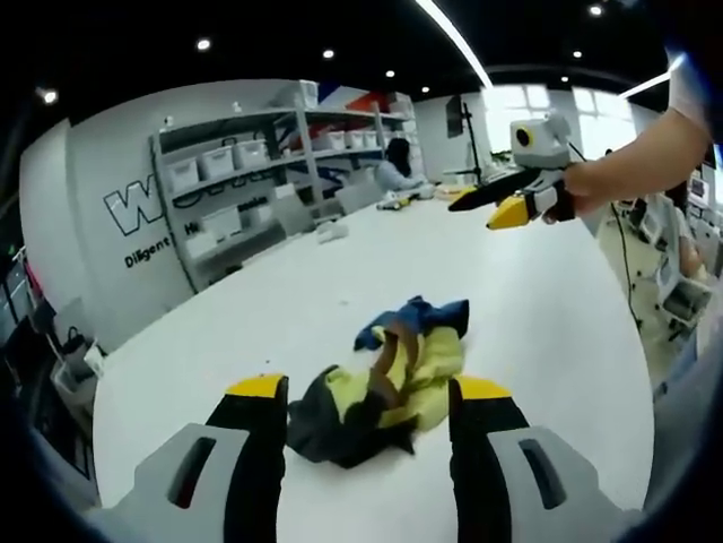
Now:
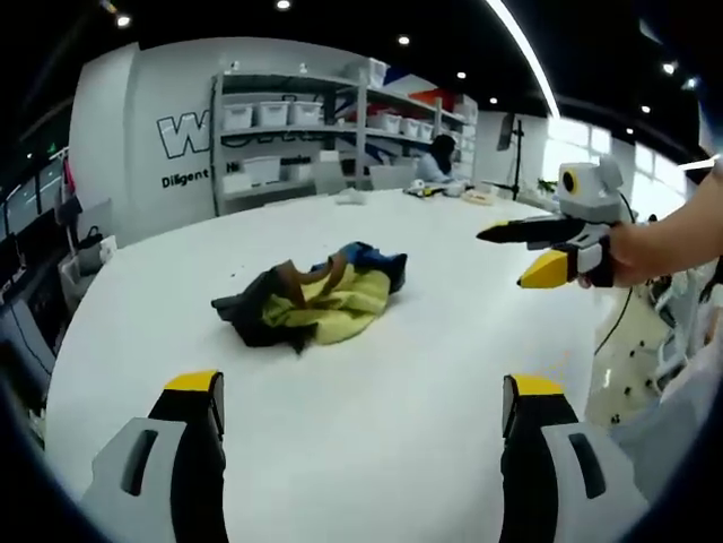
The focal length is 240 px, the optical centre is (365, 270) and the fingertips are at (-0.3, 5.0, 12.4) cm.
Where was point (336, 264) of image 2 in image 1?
[402, 338]
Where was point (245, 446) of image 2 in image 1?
out of view
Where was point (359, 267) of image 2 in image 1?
[426, 331]
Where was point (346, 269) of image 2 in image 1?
[418, 342]
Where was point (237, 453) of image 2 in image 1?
out of view
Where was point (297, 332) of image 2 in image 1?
[398, 431]
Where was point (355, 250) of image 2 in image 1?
[415, 315]
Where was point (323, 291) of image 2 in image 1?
[407, 376]
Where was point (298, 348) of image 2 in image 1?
[406, 446]
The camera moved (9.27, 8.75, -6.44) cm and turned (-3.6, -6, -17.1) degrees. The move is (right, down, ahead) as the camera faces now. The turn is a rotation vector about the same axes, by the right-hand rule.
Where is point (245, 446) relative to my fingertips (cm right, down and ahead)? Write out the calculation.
Same point in image 1: out of view, so can't triangulate
Depth by eye ~ 15.4 cm
Right of the camera ~ -11.0 cm
Down from the camera ~ 16.1 cm
Offset = (right, down, depth) - fingertips = (-11.0, 16.1, 15.4) - (-0.3, 5.0, 12.4) = (-10.7, 11.1, 3.0) cm
Between the fingers? no
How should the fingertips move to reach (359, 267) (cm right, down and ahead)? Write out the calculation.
Same point in image 1: (426, 331)
Lens distortion: small
Without the rotation = (426, 331) rotated by (3.6, 6, 17.1) degrees = (433, 336)
Parallax in x = 433 - 359 = 74 px
Pixels from centre = 433 - 365 = 68 px
Depth = (focal length * move right - pixels from centre * move ahead) / parallax = (240 * 9.27 - 68 * (-6.44)) / 74 = (2224.8 - (-437.92)) / 74 = 2662.72 / 74 = 36.0 cm
Right of the camera = (x - centre x) * depth / focal length = (359 - 365) * 36.0 / 240 = -0.9 cm
Down from the camera = (y - centre y) * depth / focal length = (267 - 270) * 36.0 / 240 = -0.5 cm
Offset = (right, down, depth) - fingertips = (-0.9, -0.5, 36.0) - (-0.3, 5.0, 12.4) = (-0.6, -5.5, 23.6) cm
Between the fingers? no
